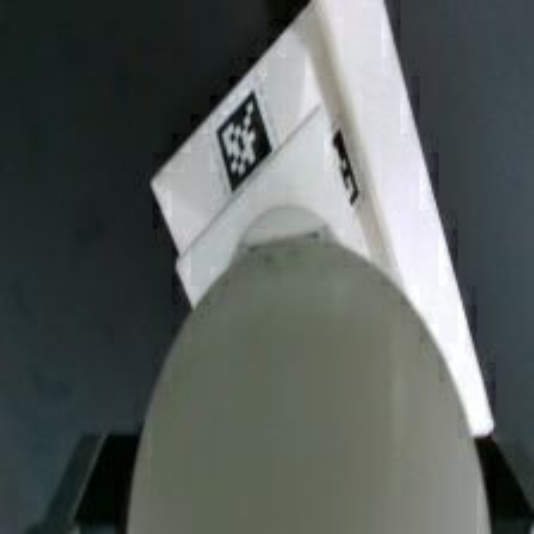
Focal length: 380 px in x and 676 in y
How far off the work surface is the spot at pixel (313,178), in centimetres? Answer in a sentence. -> Its height is 6.3 cm.
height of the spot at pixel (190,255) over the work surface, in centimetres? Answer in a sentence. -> Its height is 6.2 cm.
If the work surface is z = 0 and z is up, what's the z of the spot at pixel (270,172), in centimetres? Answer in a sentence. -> It's 6.3 cm up.
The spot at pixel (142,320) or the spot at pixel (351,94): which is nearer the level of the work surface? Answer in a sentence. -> The spot at pixel (142,320) is lower.
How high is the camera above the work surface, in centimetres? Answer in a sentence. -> The camera is at 18.5 cm.
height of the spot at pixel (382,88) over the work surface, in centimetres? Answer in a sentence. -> Its height is 3.2 cm.
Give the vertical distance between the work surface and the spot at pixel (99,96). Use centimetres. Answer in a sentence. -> It's 0.0 cm up.
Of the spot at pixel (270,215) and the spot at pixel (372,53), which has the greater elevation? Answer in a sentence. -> The spot at pixel (270,215) is higher.
